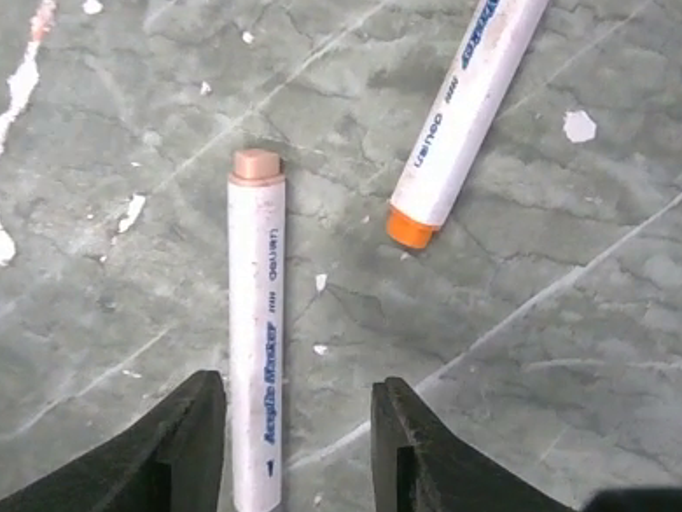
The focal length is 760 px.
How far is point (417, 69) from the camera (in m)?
0.167
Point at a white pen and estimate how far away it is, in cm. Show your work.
Position in the image: (501, 14)
Edge pixels: (461, 46), (515, 71)
Apparent size = √((515 - 461)² + (71 - 46)²) = 60 px
Actual size ≈ 1.2 cm
Distance = focal length × actual size / apparent size = 760 × 1.2 / 60 = 15.2 cm
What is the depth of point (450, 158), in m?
0.162
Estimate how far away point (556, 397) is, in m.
0.189
